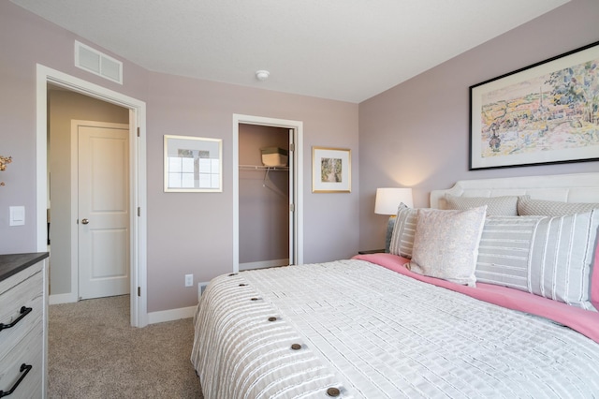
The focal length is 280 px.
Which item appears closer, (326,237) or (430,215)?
(430,215)

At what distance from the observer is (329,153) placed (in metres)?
3.70

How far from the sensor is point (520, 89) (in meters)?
2.07

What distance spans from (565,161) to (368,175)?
2.03 m

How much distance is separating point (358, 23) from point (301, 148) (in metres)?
1.65

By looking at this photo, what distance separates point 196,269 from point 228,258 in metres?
0.36

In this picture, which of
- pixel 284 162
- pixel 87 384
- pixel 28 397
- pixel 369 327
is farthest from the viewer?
pixel 284 162

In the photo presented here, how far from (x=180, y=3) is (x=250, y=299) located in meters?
1.91

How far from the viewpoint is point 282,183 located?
16.2ft

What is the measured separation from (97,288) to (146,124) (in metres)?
2.20

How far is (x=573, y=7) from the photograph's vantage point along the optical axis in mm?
1797

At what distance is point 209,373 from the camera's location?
4.16 ft

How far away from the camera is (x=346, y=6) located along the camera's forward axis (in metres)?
1.89

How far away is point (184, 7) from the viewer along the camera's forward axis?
1.91 m

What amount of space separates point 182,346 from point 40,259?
1391mm

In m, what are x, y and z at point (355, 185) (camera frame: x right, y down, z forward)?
(0.76, -0.18, 3.86)

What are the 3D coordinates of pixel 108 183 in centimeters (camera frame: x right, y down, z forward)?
(-241, -21, 358)

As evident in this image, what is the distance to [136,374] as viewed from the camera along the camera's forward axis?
2.02 m

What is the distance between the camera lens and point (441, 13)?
1964mm

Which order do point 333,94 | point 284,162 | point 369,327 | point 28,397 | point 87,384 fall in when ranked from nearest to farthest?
point 369,327
point 28,397
point 87,384
point 333,94
point 284,162

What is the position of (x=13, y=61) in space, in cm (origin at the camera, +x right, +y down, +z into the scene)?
(-183, -88, 182)

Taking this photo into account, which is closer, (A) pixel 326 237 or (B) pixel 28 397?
(B) pixel 28 397

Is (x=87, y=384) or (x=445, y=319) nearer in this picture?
(x=445, y=319)
